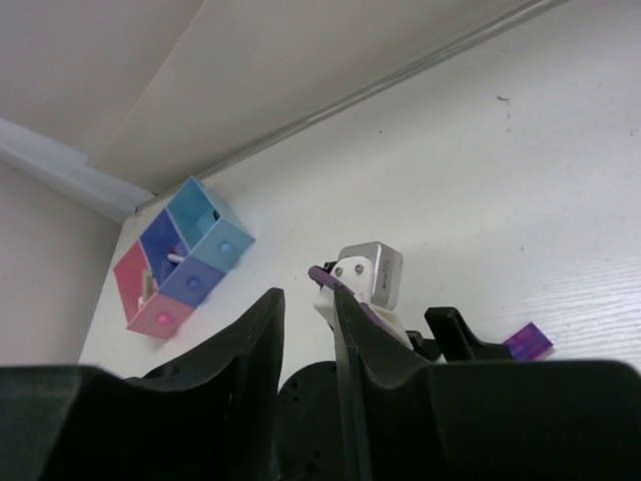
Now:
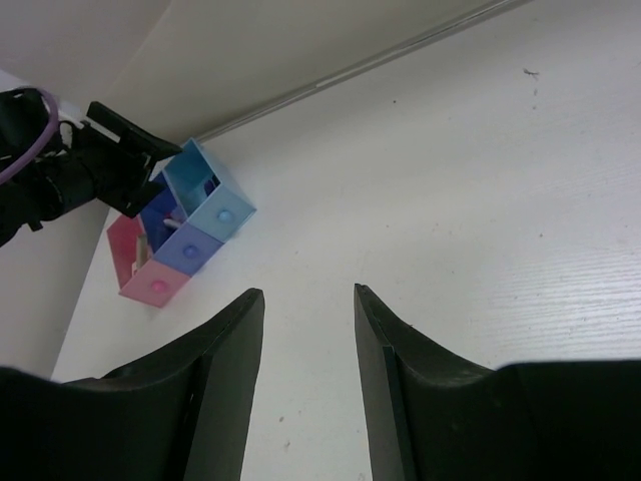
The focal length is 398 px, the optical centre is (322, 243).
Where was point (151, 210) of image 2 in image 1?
[155, 247]
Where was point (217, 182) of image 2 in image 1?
[217, 216]
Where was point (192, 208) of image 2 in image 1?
[194, 242]
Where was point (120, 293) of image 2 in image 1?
[128, 327]
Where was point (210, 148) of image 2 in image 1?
[210, 185]
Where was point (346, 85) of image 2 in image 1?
[334, 119]
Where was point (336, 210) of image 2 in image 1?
[330, 236]
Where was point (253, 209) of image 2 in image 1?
[253, 240]
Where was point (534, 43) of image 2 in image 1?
[504, 72]
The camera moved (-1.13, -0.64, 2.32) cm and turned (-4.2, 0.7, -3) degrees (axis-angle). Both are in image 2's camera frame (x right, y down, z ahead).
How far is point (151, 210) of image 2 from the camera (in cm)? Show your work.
In image 1: (155, 247)
Lens distortion: small
Without the rotation = (155, 247) rotated by (4.2, -0.7, 3) degrees = (150, 209)
Disparity in x = 150 − 151 = -1 px, too small to triangulate
Depth ≈ 68.1 cm
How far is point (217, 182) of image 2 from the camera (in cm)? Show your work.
In image 1: (217, 216)
Lens distortion: small
Without the rotation = (217, 216) rotated by (4.2, -0.7, 3) degrees = (213, 181)
Disparity in x = 213 − 217 = -4 px, too small to triangulate
Depth ≈ 66.3 cm
